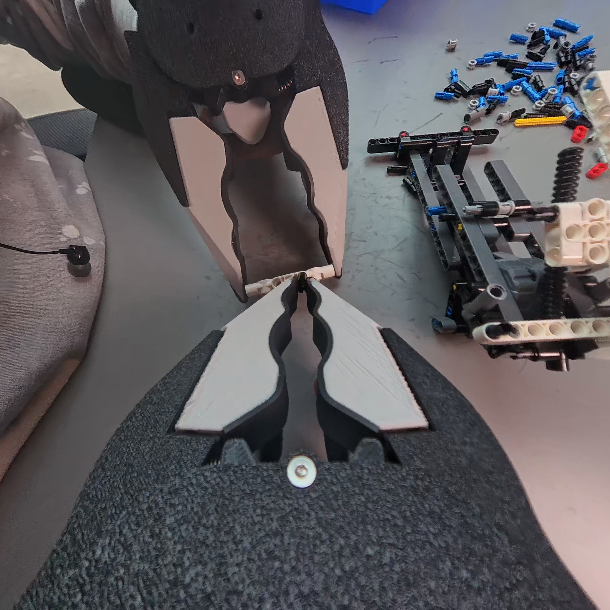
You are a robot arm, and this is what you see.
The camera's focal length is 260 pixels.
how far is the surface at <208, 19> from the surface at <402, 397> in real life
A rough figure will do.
Best guess: 17 centimeters.
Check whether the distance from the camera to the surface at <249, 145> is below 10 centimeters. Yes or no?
No
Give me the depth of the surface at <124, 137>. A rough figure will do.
It's roughly 25 centimeters from the lens.
